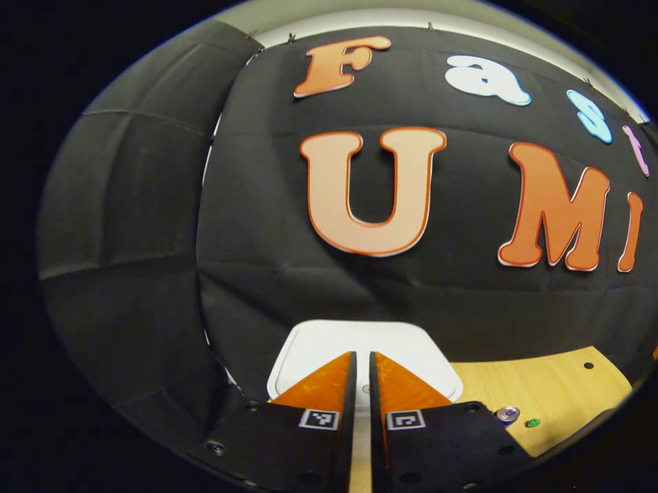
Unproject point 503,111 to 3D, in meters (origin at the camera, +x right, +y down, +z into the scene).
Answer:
(0.394, -0.381, 0.297)

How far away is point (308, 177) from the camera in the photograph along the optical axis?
53.7cm

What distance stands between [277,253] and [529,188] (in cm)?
64.2

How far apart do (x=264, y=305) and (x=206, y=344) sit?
272 millimetres

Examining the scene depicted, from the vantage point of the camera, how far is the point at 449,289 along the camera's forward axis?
0.443 metres

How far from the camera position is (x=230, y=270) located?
566mm

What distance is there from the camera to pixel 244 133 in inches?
20.95

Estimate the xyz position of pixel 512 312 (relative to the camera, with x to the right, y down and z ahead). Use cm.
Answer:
(45.8, 19.5, 38.8)

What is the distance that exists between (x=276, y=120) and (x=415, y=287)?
0.648m

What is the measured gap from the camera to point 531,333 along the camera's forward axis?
0.373m

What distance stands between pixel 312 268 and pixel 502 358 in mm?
680

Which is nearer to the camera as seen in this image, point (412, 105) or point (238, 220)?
point (412, 105)

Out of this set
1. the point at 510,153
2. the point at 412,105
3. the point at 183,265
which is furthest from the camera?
the point at 183,265

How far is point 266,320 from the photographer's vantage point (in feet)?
1.965

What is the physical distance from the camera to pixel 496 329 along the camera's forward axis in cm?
41.7

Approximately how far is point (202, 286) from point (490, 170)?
2.684 feet

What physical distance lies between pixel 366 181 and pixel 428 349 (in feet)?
1.359

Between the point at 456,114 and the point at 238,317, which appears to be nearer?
the point at 456,114

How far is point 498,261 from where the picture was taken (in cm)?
37.9

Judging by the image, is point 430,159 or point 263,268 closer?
point 430,159

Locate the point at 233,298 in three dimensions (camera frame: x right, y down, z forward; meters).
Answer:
(-0.283, 0.167, 0.582)

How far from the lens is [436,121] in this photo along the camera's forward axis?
377mm

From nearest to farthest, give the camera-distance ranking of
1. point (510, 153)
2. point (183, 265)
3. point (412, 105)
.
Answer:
point (510, 153) < point (412, 105) < point (183, 265)
